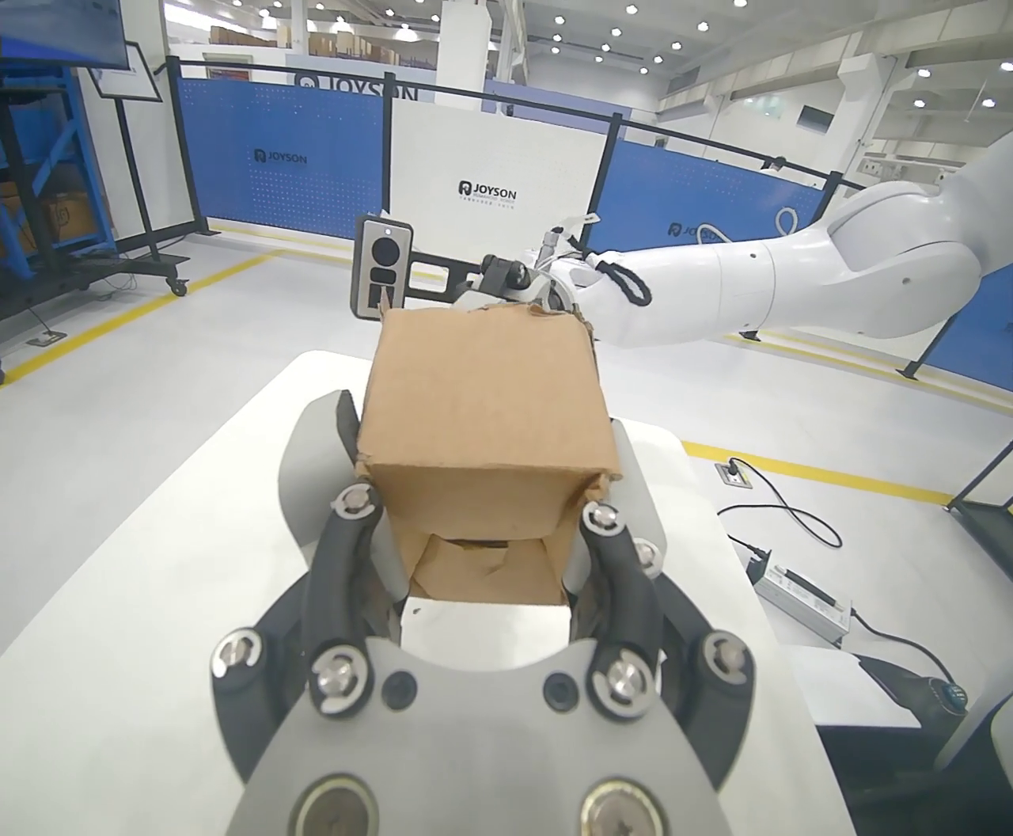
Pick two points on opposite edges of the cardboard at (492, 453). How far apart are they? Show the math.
True size ≈ 6.7 cm
Endpoints: (358, 449), (618, 457)
Size in the image = √((618 - 358)² + (457 - 449)²) = 260 px
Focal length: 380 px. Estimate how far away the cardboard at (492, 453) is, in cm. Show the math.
Distance from the camera = focal length · true size / size in the image = 380 · 6.7 / 260 = 9.8 cm
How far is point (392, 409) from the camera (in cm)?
10.4
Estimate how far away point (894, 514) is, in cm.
146.3
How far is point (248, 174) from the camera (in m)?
2.55
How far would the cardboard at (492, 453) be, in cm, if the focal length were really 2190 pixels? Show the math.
Distance from the camera = focal length · true size / size in the image = 2190 · 6.7 / 260 = 56.4 cm
